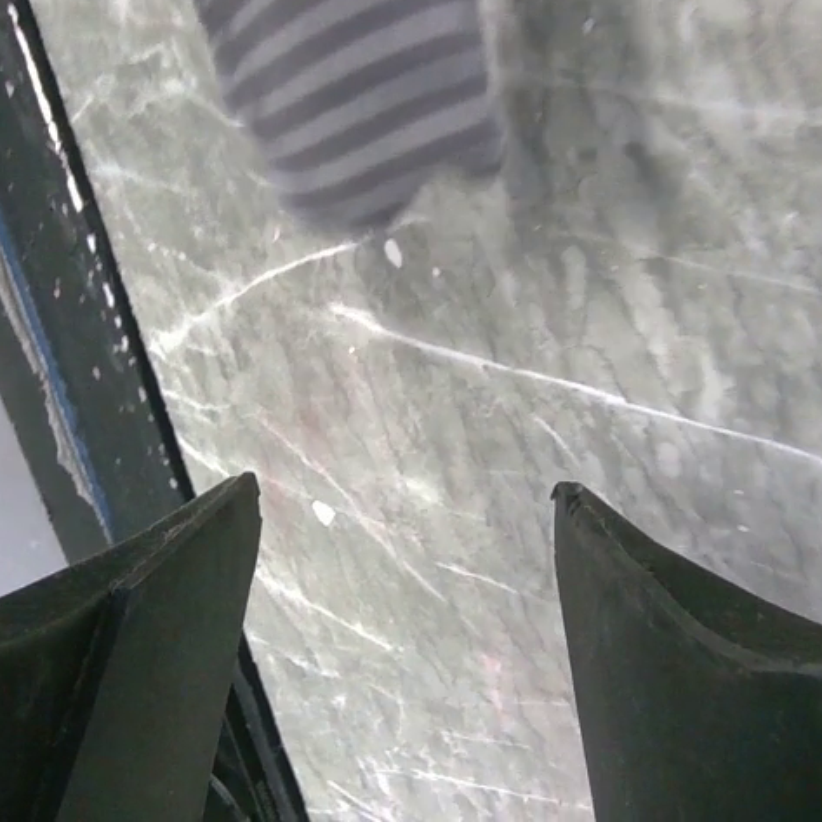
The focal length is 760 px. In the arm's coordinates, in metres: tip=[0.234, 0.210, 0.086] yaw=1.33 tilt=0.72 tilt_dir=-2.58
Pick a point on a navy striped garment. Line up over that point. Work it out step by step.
Navy striped garment: at (353, 66)
Going straight down, the gripper lands at: (561, 378)
Error right in the picture ≈ -0.065 m
Error up in the picture ≈ 0.080 m
Picture right, in the arm's axes = (cos(yaw), sin(yaw)) = (cos(1.33), sin(1.33)) = (0.238, 0.971)
Picture up, in the arm's axes = (-sin(yaw), cos(yaw)) = (-0.971, 0.238)
Move = error right * picture right + error up * picture up = -0.065 * (0.238, 0.971) + 0.080 * (-0.971, 0.238) = (-0.093, -0.044) m
Target = tip + move = (0.234, 0.210) + (-0.093, -0.044) = (0.141, 0.166) m
Distance to move = sqrt((-0.093)^2 + (-0.044)^2) = 0.103 m
Lined up before moving (within 0.02 m)? 0.103 >= 0.02, so no
